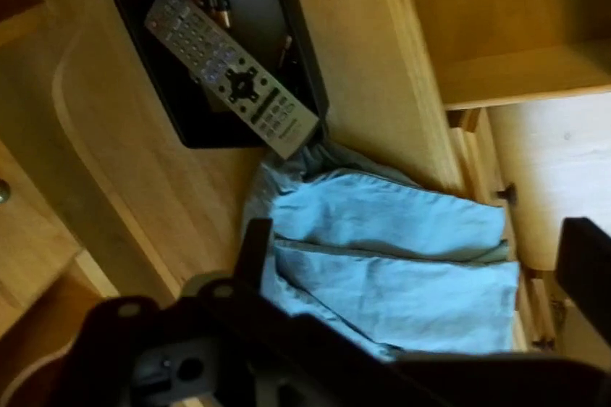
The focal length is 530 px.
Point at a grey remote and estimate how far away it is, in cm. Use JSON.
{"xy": [228, 73], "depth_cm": 46.5}
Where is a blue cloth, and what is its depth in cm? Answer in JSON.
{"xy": [387, 286], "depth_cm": 58.9}
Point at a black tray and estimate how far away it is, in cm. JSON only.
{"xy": [302, 33], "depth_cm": 46.5}
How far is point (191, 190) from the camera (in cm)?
67.2
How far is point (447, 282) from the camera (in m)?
0.58
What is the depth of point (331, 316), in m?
0.63
